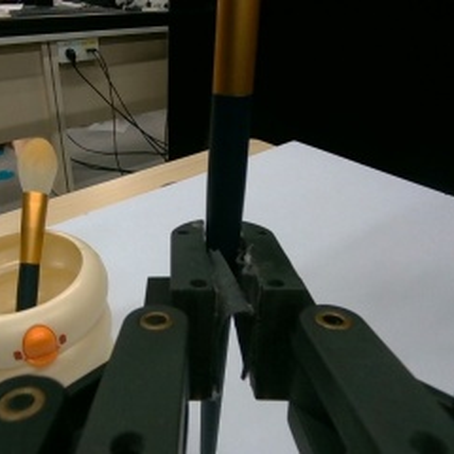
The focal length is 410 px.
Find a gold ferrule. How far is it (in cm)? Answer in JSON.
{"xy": [36, 199], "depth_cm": 25.9}
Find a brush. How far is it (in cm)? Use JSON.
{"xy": [36, 156], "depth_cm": 25.7}
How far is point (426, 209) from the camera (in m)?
0.507
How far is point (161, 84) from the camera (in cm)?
187.8
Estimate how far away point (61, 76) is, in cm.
159.8
